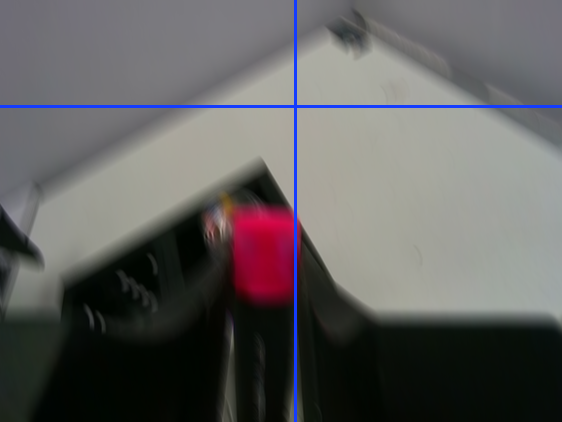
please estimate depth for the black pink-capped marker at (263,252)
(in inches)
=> 5.0
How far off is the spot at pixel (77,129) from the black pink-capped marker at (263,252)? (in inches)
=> 27.9
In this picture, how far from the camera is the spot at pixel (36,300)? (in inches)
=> 19.8
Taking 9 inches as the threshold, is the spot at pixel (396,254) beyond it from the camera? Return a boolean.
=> True
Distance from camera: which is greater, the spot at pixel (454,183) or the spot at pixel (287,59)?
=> spot at pixel (287,59)
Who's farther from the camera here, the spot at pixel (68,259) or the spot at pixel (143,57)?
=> spot at pixel (143,57)
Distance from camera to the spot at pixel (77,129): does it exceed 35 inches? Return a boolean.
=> False
